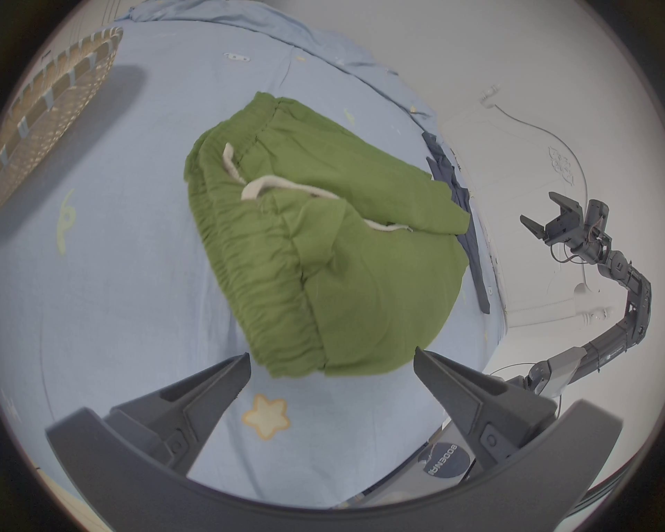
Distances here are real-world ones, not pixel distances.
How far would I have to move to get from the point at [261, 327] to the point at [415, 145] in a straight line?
Looks like 62.6 cm.
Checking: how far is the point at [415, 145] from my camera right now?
Roughly 45.9 cm.
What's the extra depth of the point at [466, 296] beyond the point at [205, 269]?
The point at [466, 296] is 26.1 cm farther back.
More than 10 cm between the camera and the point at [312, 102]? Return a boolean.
true
